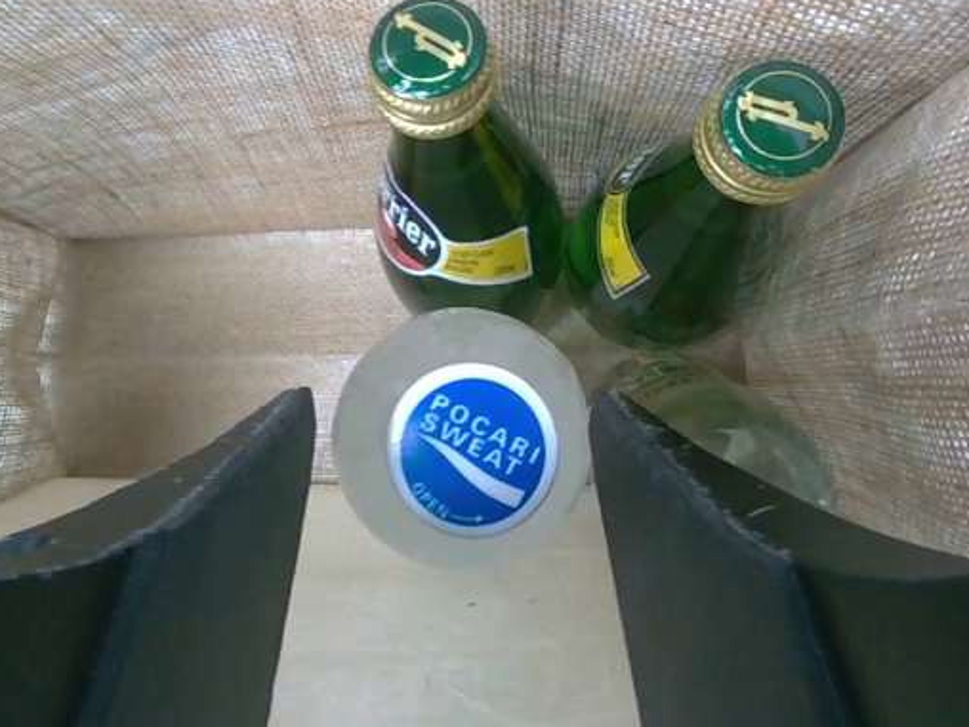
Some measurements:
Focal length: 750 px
(1) Measure the width of the cap at (433, 77) from the image.
Solution: 1.0 inches
(2) depth from camera for the cap at (433, 77)
Options: 3.7 inches | 6.1 inches | 10.0 inches
Solution: 6.1 inches
